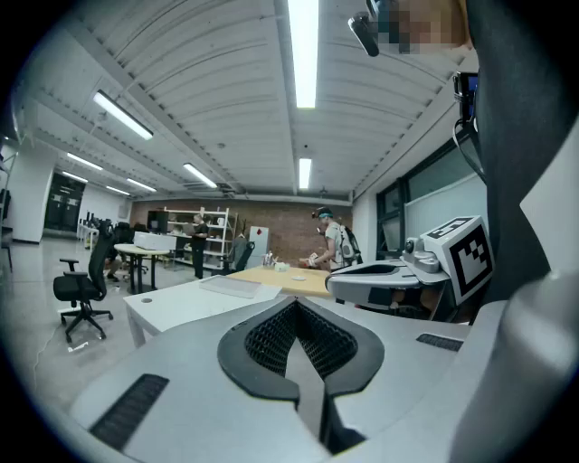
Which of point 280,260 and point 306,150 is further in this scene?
point 280,260

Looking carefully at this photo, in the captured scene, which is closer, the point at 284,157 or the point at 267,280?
the point at 267,280

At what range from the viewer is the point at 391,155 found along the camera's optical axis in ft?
6.633

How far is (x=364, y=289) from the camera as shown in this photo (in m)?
0.132

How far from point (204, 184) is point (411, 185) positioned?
219.62 inches

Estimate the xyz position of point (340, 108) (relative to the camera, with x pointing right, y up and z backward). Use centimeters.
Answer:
(61.1, 161.3, -139.0)

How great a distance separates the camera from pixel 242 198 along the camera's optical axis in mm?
4406

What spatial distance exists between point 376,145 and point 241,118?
7.479 feet

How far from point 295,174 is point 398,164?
2.162 m

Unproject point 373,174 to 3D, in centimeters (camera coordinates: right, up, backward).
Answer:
(182.5, 130.3, -277.5)

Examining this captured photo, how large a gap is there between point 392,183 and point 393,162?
76.3 cm

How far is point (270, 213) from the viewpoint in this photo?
4.498 meters

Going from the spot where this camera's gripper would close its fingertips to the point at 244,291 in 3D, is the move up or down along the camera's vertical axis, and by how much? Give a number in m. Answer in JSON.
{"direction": "down", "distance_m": 0.332}

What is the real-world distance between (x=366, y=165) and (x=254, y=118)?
235.3 cm

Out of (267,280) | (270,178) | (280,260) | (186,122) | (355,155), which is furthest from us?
(280,260)

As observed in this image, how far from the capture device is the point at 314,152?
2.438 m

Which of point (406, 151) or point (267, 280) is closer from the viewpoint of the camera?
point (267, 280)

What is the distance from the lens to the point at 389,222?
111.48 inches

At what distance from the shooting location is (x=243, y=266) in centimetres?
254.2

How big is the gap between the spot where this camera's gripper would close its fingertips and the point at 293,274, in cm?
155.9

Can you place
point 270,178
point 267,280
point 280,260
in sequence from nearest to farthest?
point 267,280
point 270,178
point 280,260

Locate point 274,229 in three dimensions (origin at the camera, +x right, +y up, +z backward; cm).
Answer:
(-63.8, 3.7, -444.4)

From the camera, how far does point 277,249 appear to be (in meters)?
4.382

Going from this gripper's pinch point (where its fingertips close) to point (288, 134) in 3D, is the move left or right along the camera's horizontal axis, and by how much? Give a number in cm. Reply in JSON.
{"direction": "left", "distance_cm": 9.6}

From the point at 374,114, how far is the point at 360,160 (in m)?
1.158

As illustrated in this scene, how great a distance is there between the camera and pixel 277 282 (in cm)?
120.2

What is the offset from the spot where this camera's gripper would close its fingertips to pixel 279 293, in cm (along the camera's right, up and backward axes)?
(-11.5, -39.9, -81.3)
